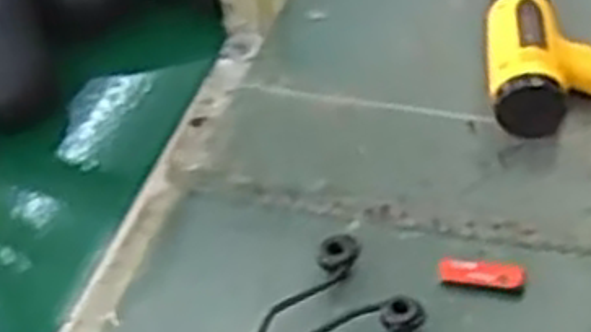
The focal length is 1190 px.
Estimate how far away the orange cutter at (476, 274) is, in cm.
102.6
